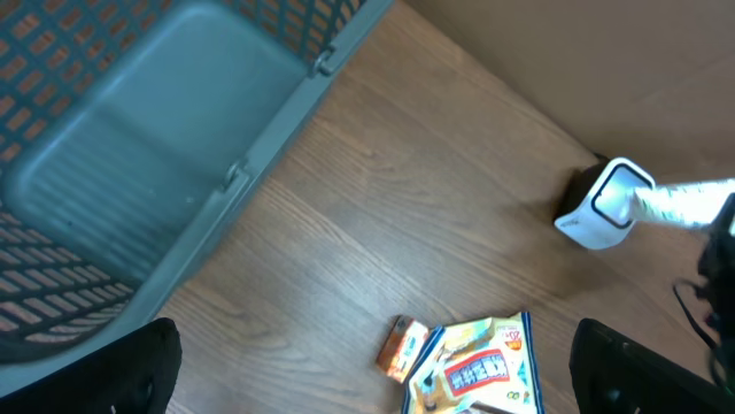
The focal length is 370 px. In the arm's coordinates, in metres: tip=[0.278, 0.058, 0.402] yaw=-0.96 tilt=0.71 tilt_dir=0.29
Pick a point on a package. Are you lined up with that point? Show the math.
Package: pixel (473, 377)
Where the gripper would land, going straight down: (283, 298)
Gap right in the picture ≈ 0.243 m
Gap up in the picture ≈ -0.097 m
Picture right, in the arm's axes = (cos(yaw), sin(yaw)) = (cos(-0.96), sin(-0.96)) = (0.574, -0.819)
Picture up, in the arm's axes = (-sin(yaw), cos(yaw)) = (0.819, 0.574)
Move = gap right * picture right + gap up * picture up = 0.243 * (0.574, -0.819) + (-0.097) * (0.819, 0.574) = (0.060, -0.255) m
Goal = tip + move = (0.278, 0.058) + (0.060, -0.255) = (0.338, -0.197) m
Length of the move = sqrt(0.060^2 + (-0.255)^2) = 0.262 m
Lined up (within 0.02 m)? 0.262 >= 0.02, so no
